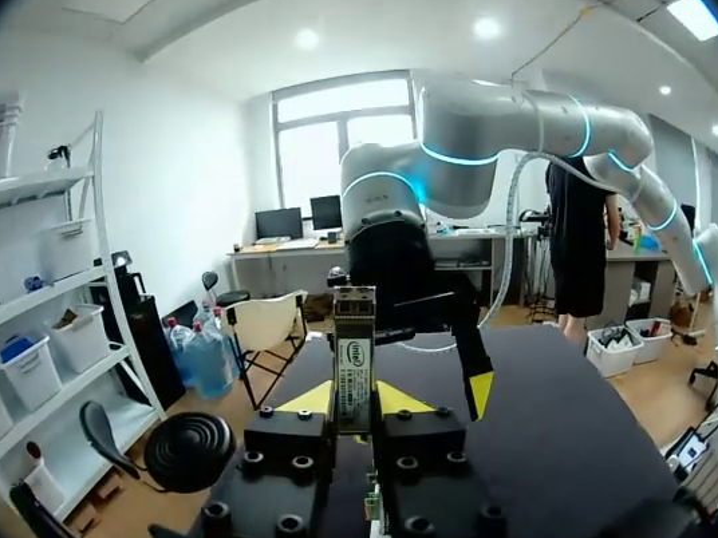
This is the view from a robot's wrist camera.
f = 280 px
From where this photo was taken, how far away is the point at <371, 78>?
roughly 268.1 cm
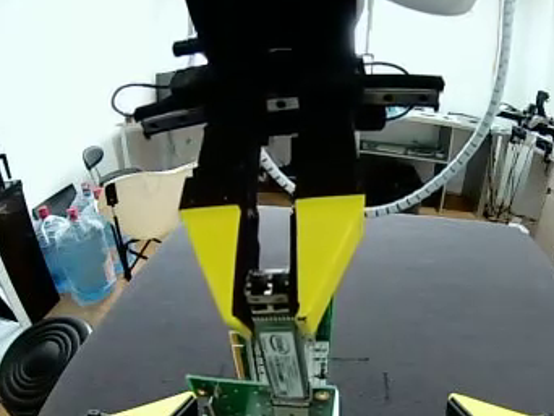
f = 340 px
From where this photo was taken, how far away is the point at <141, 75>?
roughly 288.7 cm
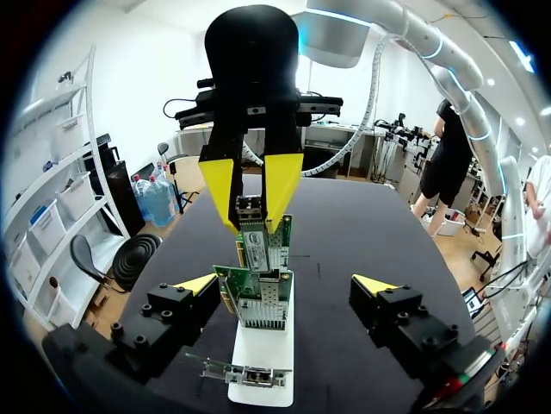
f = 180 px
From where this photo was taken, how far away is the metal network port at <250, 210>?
roughly 10.6 cm
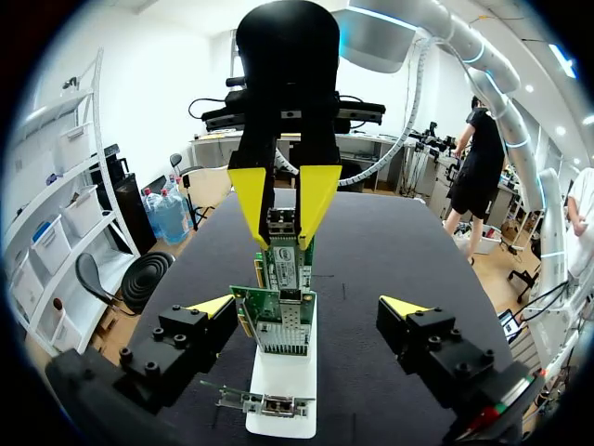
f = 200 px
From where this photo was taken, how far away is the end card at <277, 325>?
roughly 16.1 cm
